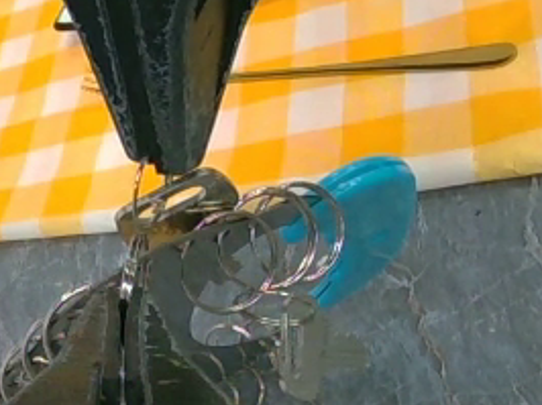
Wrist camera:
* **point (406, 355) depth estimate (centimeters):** 29.5
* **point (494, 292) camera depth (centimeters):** 29.5
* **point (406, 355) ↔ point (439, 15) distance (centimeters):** 15.6
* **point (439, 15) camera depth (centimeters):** 36.7
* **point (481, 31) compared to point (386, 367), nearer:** point (386, 367)
